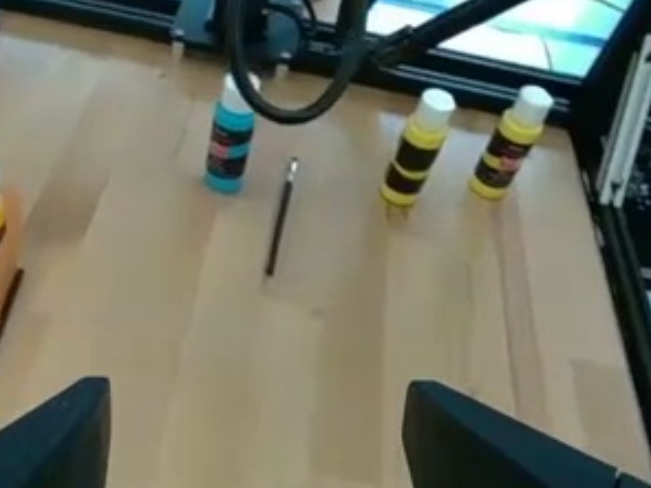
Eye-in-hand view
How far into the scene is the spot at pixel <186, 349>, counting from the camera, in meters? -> Approximately 0.481 m.
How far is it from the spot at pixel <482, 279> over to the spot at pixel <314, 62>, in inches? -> Approximately 11.2 in.
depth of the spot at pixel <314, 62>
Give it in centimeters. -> Approximately 74.2 cm.
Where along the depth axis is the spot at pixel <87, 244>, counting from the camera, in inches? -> Approximately 20.6 in.
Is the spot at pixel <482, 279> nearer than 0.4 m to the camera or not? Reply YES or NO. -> NO.
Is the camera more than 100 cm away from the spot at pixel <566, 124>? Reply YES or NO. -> NO.
